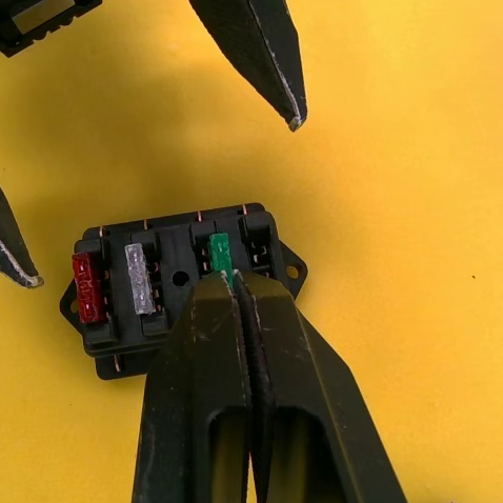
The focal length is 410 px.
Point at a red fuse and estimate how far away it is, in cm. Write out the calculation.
Position in the image: (91, 300)
Opposite edges: (81, 253), (94, 322)
Size in pixels = sqrt((94 - 81)^2 + (322 - 253)^2) = 70 px
Actual size: about 2.0 cm
Depth = focal length * actual size / size in pixels = 410 * 2.0 / 70 = 11.7 cm
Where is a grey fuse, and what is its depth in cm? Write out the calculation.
Position in the image: (142, 292)
Opposite edges: (134, 245), (145, 314)
Size in pixels = sqrt((145 - 134)^2 + (314 - 245)^2) = 70 px
Actual size: about 2.0 cm
Depth = focal length * actual size / size in pixels = 410 * 2.0 / 70 = 11.7 cm
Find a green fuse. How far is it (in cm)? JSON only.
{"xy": [219, 242], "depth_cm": 11.2}
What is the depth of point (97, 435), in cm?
13.0
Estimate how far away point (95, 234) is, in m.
0.13
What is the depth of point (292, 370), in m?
0.06
